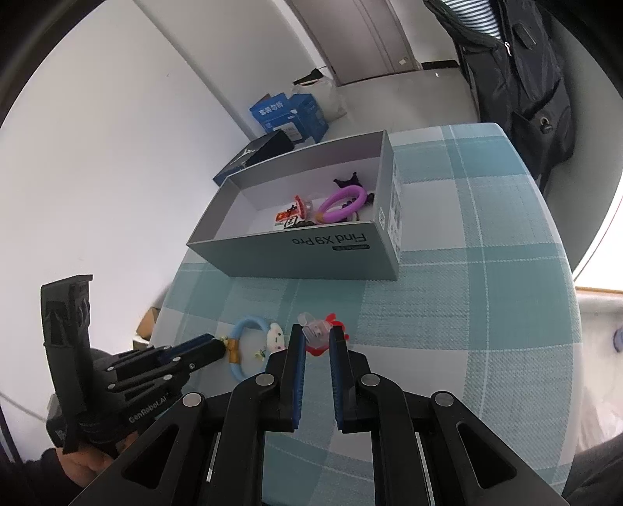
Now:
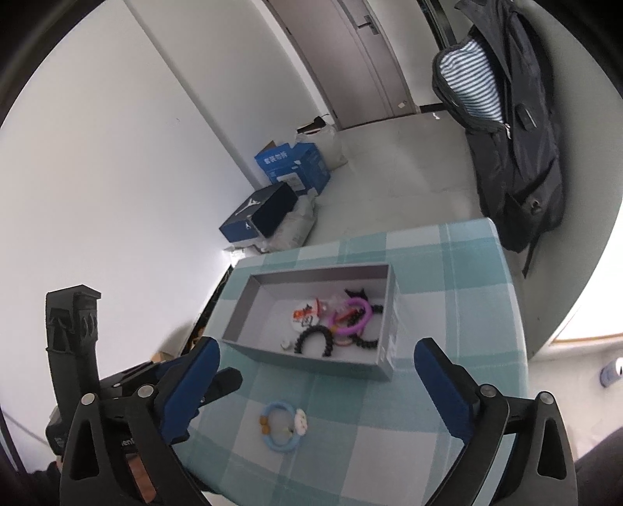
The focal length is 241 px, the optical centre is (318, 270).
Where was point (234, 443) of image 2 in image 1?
[201, 379]
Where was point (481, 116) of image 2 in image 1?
[478, 32]
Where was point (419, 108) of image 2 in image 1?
[420, 65]
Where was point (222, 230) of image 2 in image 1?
[216, 179]
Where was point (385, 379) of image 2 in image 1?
[389, 274]
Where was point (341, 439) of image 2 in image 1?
[329, 364]
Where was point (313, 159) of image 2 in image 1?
[310, 108]
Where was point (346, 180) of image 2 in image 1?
[344, 130]
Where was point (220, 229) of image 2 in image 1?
[214, 179]
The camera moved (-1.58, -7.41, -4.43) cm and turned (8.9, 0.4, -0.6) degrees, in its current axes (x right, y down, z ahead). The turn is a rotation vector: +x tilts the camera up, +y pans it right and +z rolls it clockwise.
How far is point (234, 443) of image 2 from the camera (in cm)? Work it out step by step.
Match in image 1: (201, 379)
Lens distortion: too large to triangulate
Depth by eye ≈ 22.1 cm
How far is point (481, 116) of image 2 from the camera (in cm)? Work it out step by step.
Match in image 1: (478, 32)
Lens distortion: too large to triangulate
Depth by eye ≈ 22.6 cm
